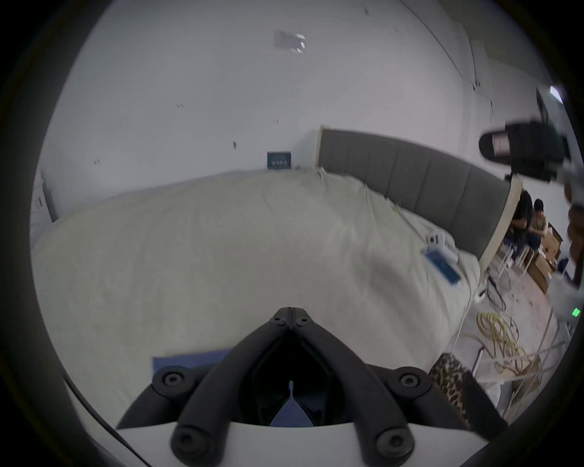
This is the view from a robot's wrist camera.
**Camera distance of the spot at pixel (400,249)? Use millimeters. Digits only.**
436

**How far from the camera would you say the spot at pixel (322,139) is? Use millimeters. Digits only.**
1075

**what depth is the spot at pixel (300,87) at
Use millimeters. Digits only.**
914

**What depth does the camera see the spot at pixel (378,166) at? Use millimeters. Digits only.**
712

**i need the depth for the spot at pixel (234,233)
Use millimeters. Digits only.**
442

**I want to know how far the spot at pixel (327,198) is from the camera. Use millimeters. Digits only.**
671

